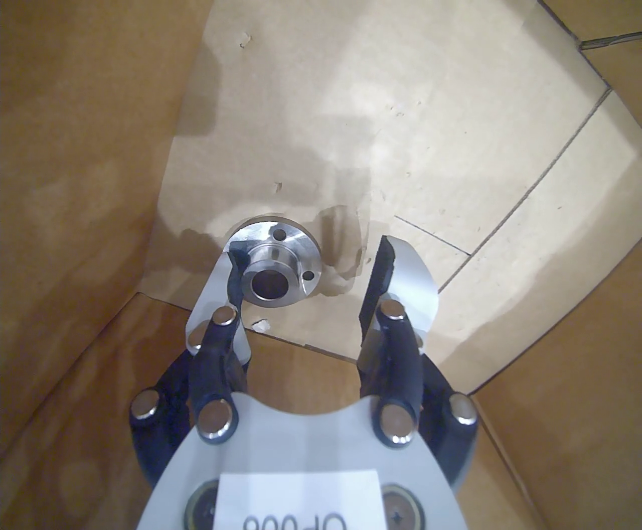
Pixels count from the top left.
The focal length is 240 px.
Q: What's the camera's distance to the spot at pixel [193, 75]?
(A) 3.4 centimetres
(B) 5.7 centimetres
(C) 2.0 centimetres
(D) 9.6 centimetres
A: (D) 9.6 centimetres
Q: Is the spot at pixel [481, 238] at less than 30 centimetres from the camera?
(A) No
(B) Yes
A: (B) Yes
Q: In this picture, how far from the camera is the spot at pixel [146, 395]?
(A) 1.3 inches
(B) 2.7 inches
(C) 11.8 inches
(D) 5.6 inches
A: (B) 2.7 inches
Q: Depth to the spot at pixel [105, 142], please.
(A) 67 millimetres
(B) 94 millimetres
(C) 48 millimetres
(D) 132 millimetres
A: (A) 67 millimetres
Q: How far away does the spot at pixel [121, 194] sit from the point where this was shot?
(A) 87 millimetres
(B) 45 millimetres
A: (A) 87 millimetres
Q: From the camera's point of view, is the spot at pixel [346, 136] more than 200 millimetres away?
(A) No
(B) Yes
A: (A) No
